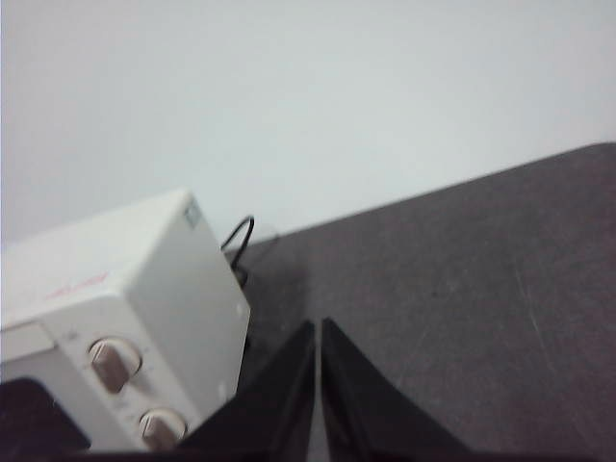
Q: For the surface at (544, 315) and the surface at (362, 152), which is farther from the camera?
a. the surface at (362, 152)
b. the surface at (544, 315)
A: a. the surface at (362, 152)
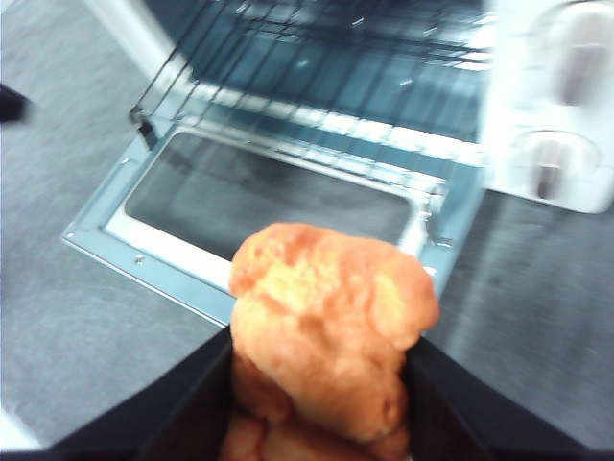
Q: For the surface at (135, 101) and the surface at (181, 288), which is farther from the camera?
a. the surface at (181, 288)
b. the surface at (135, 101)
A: b. the surface at (135, 101)
